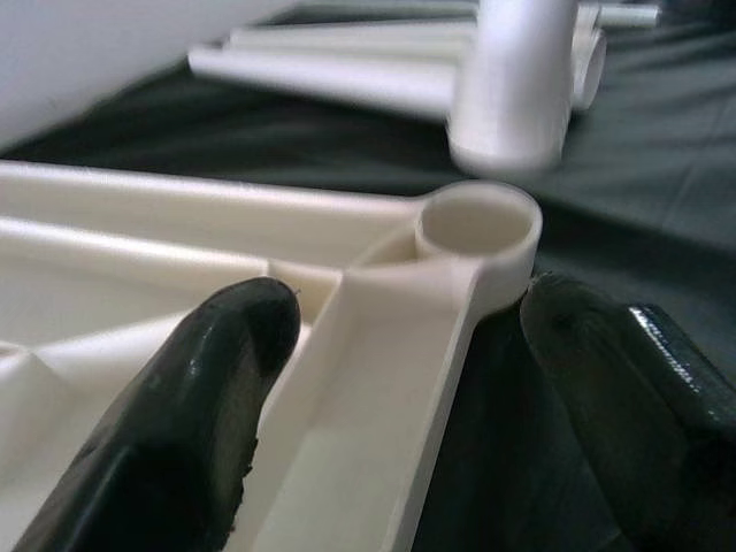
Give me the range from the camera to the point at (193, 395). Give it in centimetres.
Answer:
6.1 centimetres
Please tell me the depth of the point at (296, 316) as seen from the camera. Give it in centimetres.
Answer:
9.8 centimetres
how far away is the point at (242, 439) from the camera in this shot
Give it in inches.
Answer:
2.8 inches
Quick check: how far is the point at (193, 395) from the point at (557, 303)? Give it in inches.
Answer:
2.6 inches
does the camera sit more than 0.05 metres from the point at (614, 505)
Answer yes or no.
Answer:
yes
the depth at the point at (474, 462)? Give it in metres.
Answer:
0.184 metres
